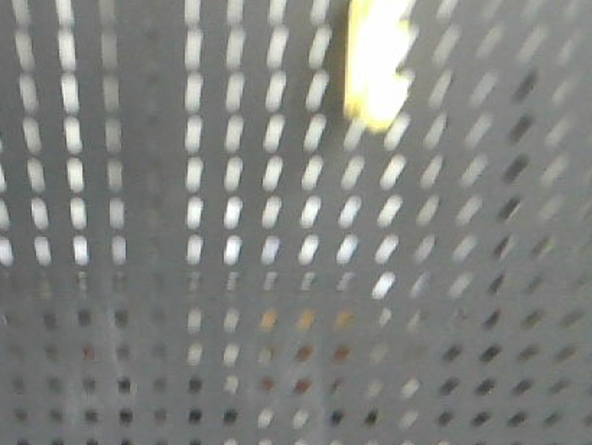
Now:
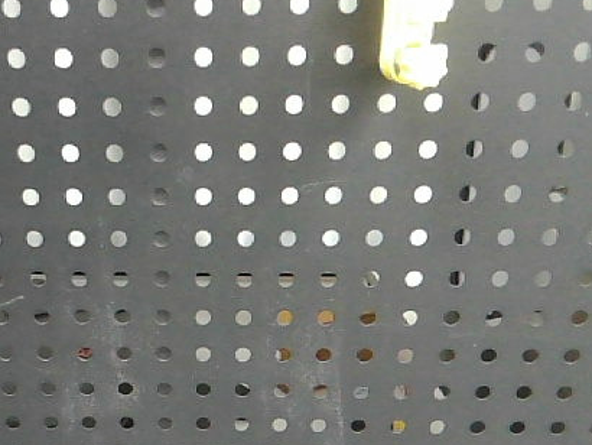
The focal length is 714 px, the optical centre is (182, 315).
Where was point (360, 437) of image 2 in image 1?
[338, 427]
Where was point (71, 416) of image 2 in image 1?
[74, 411]
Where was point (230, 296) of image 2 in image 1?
[219, 301]
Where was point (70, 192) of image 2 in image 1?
[74, 207]
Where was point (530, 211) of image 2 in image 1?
[487, 222]
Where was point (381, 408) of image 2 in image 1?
[357, 401]
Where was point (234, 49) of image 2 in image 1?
[221, 80]
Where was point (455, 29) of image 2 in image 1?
[416, 62]
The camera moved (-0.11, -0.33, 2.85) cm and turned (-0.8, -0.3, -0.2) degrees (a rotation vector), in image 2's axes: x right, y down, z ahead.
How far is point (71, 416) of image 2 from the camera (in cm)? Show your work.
Match in image 1: (74, 411)
Lens distortion: small
Without the rotation = (74, 411) rotated by (0.8, 0.3, 0.2) degrees = (78, 400)
Disparity in y = 400 - 416 = -16 px
Pixels from centre = 400 - 315 = 85 px
Depth = (focal length * move down - pixels from centre * move ahead) / disparity = (714 * (-0.33) - 85 * 2.85) / (-16) = (-235.62 - 242.25) / (-16) = -477.87 / (-16) = 29.9 cm
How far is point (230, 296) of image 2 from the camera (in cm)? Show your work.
Match in image 1: (219, 301)
Lens distortion: small
Without the rotation = (219, 301) rotated by (0.8, 0.3, 0.2) degrees = (223, 291)
Disparity in x = 223 - 230 = -7 px, too small to triangulate
Estimated depth ≈ 27.5 cm
